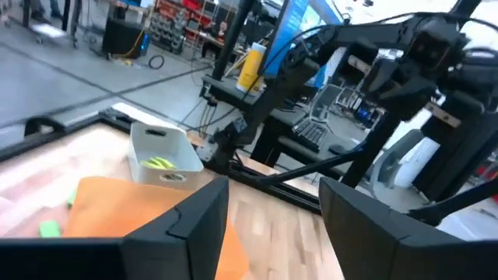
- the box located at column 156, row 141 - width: 6.4 inches
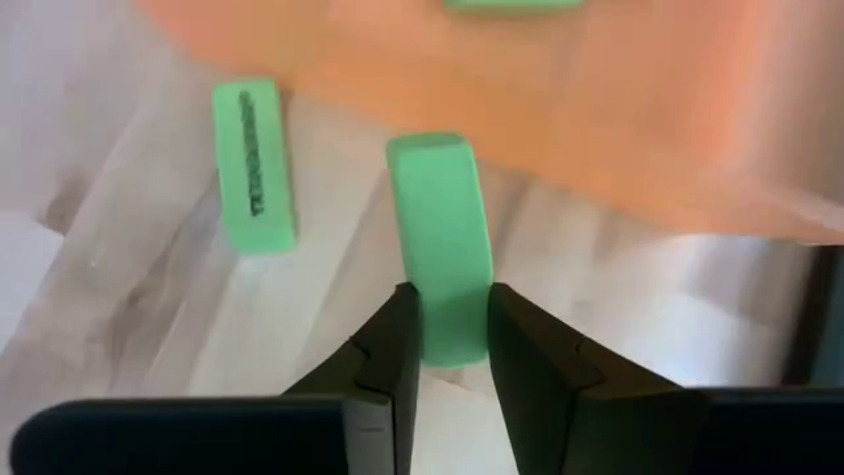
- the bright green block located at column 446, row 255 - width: 0.8 inches
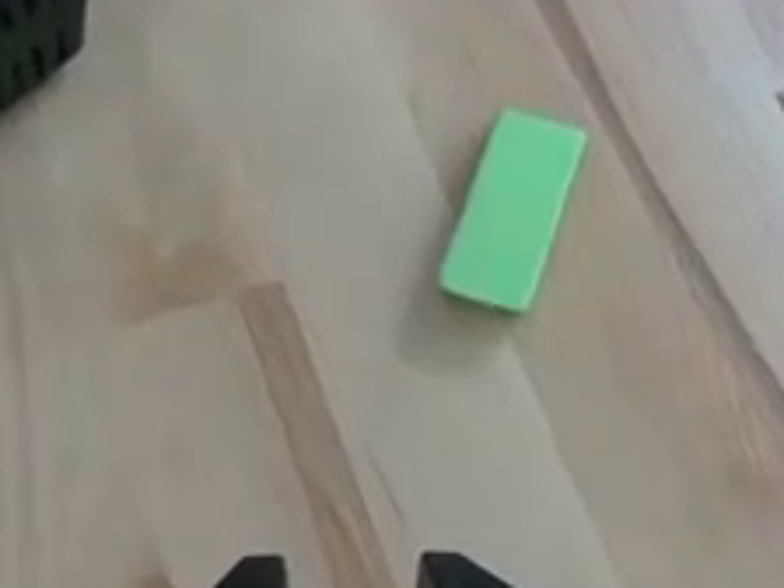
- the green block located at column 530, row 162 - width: 0.8 inches
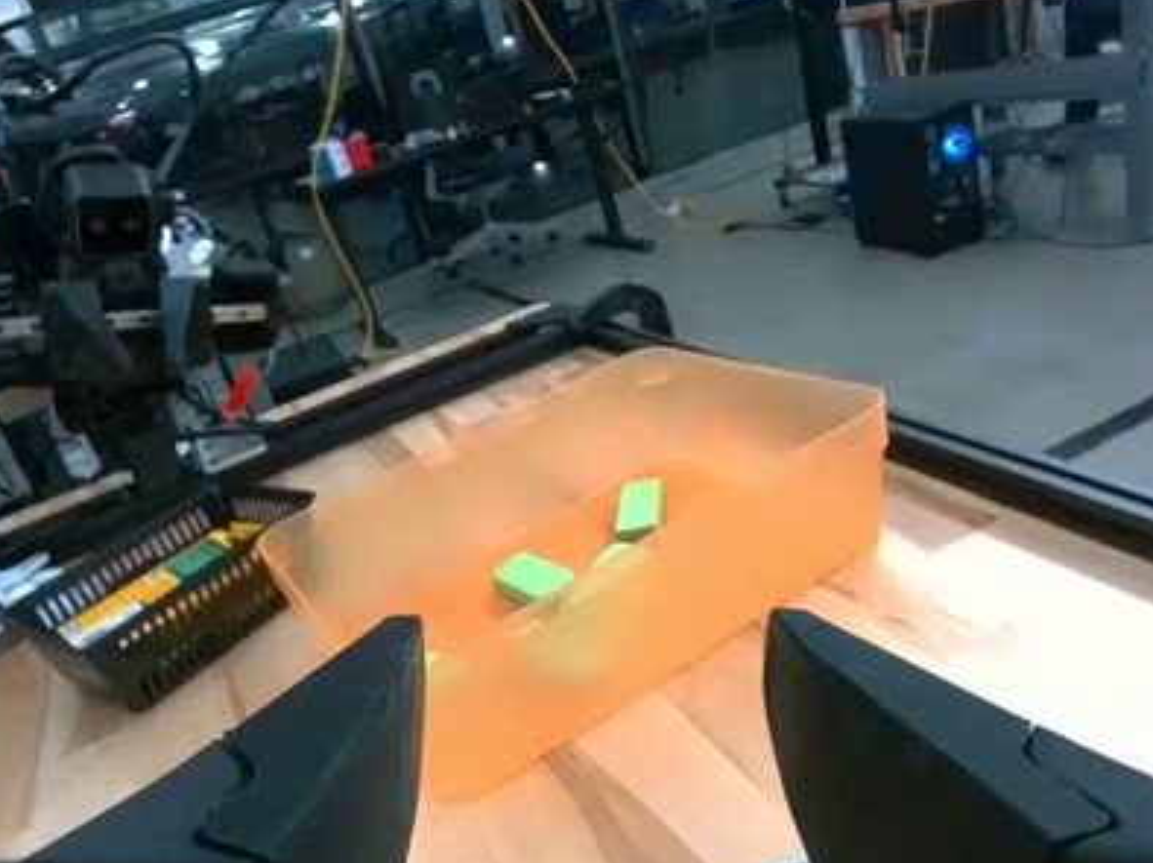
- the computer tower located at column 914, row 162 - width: 17.1 inches
